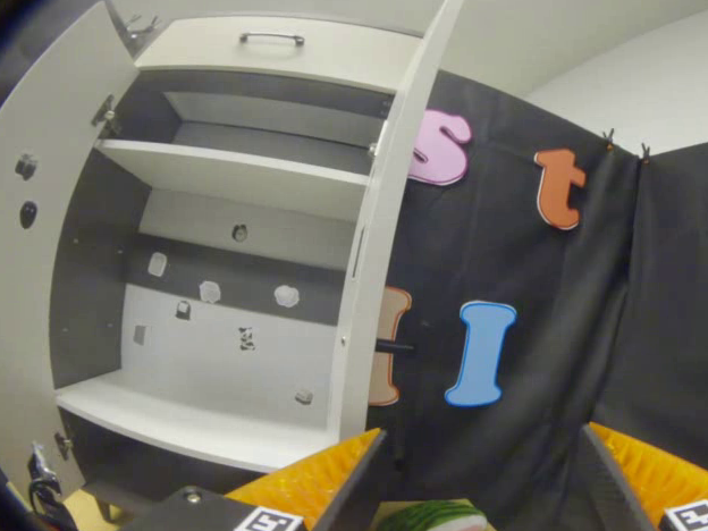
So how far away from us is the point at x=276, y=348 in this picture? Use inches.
27.1

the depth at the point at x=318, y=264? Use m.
0.702

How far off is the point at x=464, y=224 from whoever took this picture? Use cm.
84.1

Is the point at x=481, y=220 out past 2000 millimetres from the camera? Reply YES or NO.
NO

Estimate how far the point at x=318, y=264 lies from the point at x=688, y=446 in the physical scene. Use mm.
960

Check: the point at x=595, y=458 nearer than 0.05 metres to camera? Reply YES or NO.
NO

